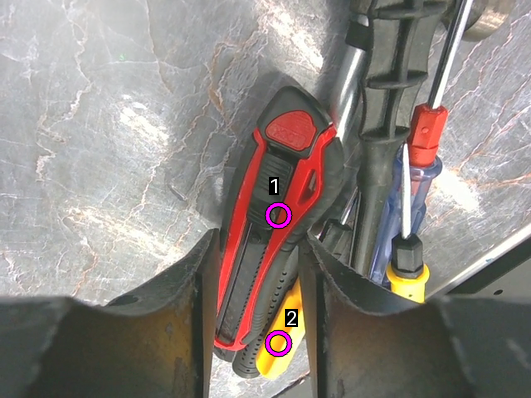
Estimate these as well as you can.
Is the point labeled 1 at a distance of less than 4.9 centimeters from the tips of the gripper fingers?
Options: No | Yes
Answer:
Yes
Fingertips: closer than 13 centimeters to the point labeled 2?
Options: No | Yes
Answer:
Yes
